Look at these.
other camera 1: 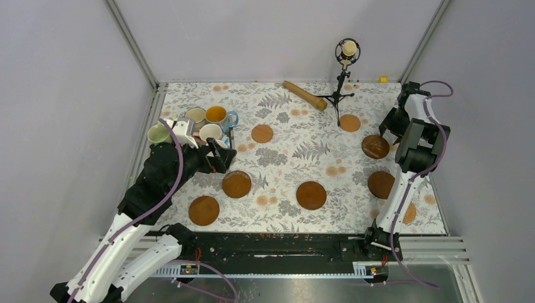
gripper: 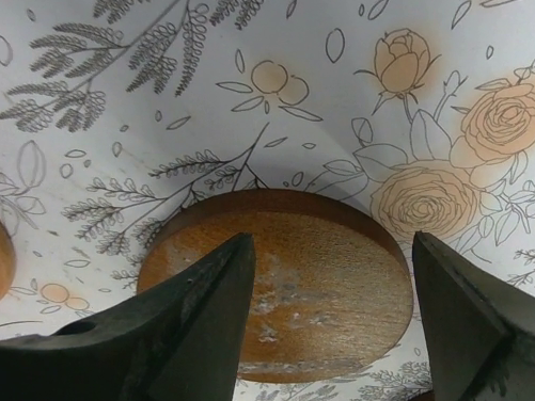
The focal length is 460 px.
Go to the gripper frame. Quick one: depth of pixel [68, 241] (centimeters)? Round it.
19
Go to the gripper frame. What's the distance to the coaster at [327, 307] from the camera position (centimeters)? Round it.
18
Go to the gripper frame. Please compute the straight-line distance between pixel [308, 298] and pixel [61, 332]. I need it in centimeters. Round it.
11
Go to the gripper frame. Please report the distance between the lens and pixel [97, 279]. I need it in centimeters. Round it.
20
